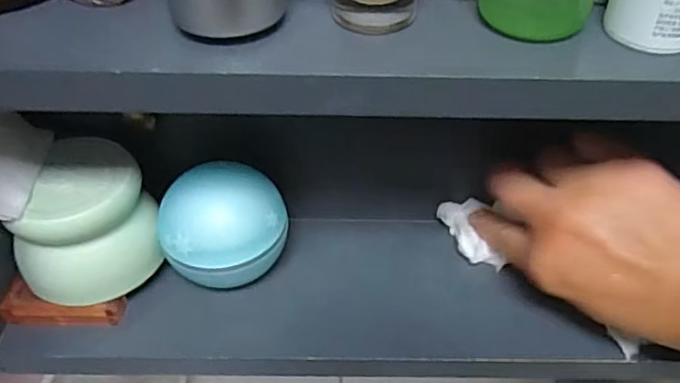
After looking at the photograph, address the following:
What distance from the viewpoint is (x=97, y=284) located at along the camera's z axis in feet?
1.07

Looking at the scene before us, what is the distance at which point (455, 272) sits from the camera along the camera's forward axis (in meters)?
0.34

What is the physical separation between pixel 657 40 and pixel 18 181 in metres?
0.29

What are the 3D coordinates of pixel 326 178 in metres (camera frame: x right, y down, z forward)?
(-0.008, -0.009, 0.384)

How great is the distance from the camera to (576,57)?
228mm

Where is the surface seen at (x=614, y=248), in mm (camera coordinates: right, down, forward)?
(125, 26, 264)

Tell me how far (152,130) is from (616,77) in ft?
0.78

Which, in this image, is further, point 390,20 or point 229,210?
point 229,210

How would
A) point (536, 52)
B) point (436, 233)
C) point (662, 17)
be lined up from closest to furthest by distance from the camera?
point (662, 17)
point (536, 52)
point (436, 233)

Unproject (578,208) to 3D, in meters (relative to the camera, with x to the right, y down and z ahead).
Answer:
(0.113, 0.008, 0.276)

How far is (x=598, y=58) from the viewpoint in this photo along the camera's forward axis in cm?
22.7

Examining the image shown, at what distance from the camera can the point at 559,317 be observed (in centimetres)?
32.2

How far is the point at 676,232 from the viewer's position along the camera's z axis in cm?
25.0

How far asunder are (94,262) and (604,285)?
25.4 centimetres

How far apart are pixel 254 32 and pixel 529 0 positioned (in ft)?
0.34

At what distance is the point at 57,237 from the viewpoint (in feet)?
0.97

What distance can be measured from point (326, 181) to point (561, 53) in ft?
0.62

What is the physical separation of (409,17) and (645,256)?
147 millimetres

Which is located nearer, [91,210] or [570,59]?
[570,59]

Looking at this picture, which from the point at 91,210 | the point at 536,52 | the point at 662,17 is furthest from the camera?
the point at 91,210

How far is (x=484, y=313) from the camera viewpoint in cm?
33.3

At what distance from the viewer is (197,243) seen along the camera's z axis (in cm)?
30.7

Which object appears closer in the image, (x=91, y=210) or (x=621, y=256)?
(x=621, y=256)
